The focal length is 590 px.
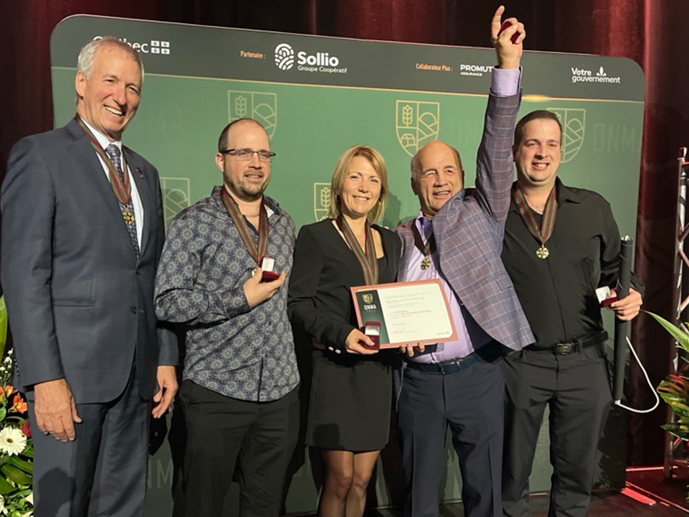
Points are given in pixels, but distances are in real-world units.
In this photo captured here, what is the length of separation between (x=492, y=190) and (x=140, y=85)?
1347 millimetres

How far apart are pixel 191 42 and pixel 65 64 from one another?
1.97 feet

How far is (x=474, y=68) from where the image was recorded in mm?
3373

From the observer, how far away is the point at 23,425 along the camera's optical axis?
2166mm

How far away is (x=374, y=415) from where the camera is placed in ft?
7.46

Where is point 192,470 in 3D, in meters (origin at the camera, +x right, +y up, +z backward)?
(-0.54, -0.76, -2.09)

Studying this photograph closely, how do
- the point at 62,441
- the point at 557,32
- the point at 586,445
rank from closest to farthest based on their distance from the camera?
the point at 62,441, the point at 586,445, the point at 557,32

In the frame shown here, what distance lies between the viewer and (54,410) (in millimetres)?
1701

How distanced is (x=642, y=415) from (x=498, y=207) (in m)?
2.76

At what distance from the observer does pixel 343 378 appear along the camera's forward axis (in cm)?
227

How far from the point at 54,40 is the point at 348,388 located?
2.08m

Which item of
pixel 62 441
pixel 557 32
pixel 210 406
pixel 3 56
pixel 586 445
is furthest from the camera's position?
pixel 557 32

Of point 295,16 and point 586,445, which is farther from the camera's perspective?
point 295,16

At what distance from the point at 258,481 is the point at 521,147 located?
1682mm

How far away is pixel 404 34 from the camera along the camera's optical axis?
378cm

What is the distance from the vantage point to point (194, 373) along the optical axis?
2.11m

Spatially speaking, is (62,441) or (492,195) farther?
(492,195)

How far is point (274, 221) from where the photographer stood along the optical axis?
7.45 feet

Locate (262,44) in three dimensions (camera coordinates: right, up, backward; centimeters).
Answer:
(-42, 110, -304)

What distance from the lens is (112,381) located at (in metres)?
1.83

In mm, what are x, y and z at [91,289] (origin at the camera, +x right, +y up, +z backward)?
(-767, -93, -1776)

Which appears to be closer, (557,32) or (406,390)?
(406,390)

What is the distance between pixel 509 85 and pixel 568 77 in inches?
61.7
